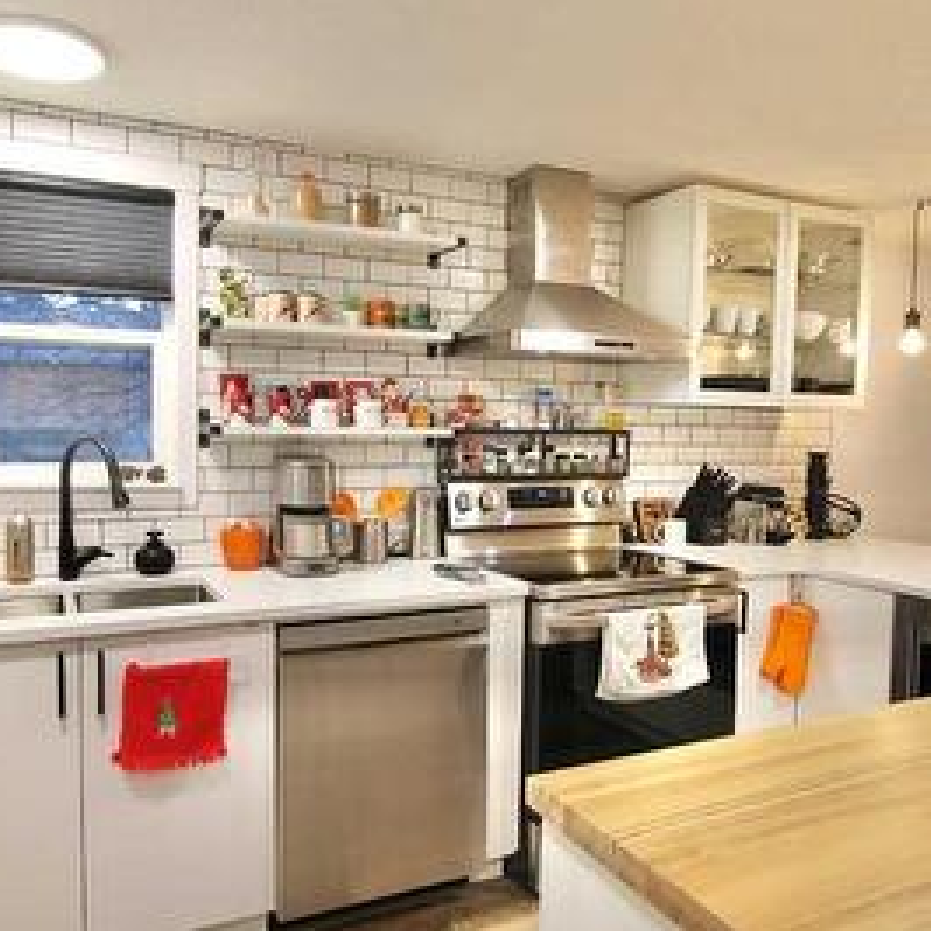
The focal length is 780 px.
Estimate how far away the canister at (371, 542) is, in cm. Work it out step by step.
Opposite edges: (371, 515), (371, 564)
True span ≈ 16.0 cm
Span in the image = 564 - 515 = 49 px
Depth = focal length × true span / span in the image = 780 × 16.0 / 49 = 254.7 cm
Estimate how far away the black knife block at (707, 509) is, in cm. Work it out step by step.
Opposite edges: (706, 464), (706, 544)
True span ≈ 31.7 cm
Span in the image = 544 - 464 = 80 px
Depth = focal length × true span / span in the image = 780 × 31.7 / 80 = 309.1 cm
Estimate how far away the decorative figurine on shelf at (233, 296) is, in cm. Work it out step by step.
Opposite edges: (235, 267), (235, 319)
True span ≈ 15.8 cm
Span in the image = 319 - 267 = 52 px
Depth = focal length × true span / span in the image = 780 × 15.8 / 52 = 237.0 cm
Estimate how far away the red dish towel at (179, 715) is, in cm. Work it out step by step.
Opposite edges: (120, 715), (227, 715)
True span ≈ 25.3 cm
Span in the image = 227 - 120 = 107 px
Depth = focal length × true span / span in the image = 780 × 25.3 / 107 = 184.4 cm
